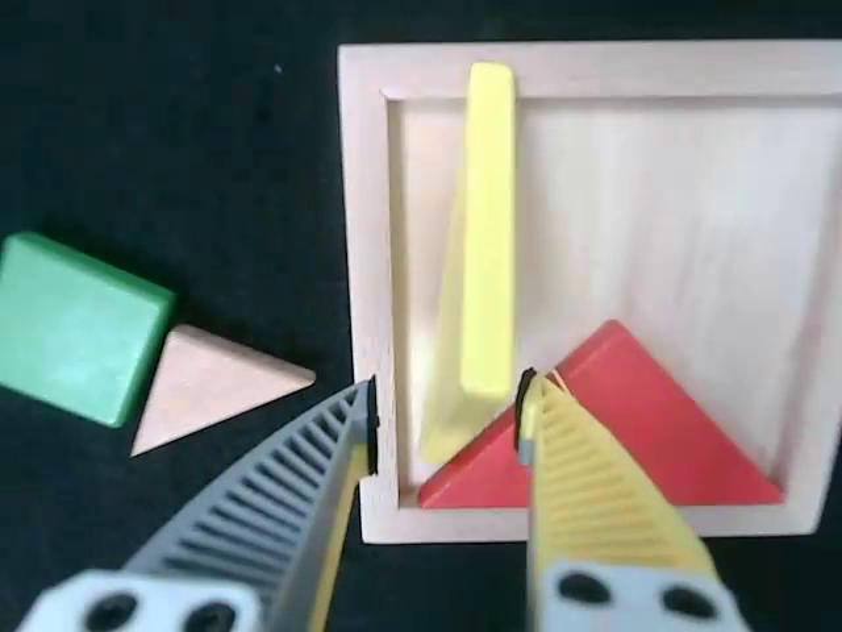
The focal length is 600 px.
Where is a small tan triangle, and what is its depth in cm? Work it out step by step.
Location: (212, 378)
Opposite edges: (187, 325), (224, 419)
Apparent size = sqrt((224 - 187)**2 + (419 - 325)**2) = 101 px
Actual size ~ 2.5 cm
Distance from the camera = focal length * actual size / apparent size = 600 * 2.5 / 101 = 14.9 cm
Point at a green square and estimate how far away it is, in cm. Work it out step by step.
Location: (83, 323)
Opposite edges: (41, 399), (96, 259)
Apparent size = sqrt((96 - 41)**2 + (399 - 259)**2) = 150 px
Actual size ~ 3.7 cm
Distance from the camera = focal length * actual size / apparent size = 600 * 3.7 / 150 = 14.8 cm
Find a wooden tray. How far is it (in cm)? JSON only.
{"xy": [679, 177], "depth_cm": 13.4}
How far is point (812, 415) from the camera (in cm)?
15.2
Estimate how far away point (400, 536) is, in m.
0.16
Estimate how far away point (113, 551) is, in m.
0.16
